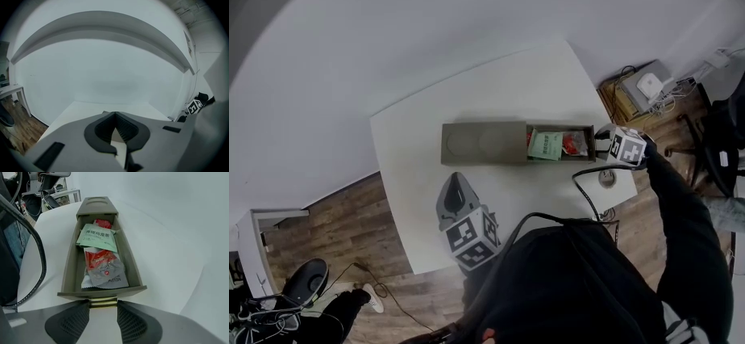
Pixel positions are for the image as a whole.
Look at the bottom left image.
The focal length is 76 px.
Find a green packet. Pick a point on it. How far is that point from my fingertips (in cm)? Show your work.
Where the fingertips would meet: at (100, 299), depth ≈ 10.7 cm
Green packet: at (97, 237), depth ≈ 16.5 cm
Forward = object depth - fingertip depth = 16.5 - 10.7 = 5.8 cm
Right of the fingertips ≈ -1.3 cm
Down from the fingertips ≈ -11.1 cm
Straight-line distance = √(forward² + right² + down²) = √(5.8² + (-1.3)² + (-11.1)²) = 12.6 cm
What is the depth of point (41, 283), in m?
0.148
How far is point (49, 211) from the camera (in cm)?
40.9
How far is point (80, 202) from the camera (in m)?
0.466
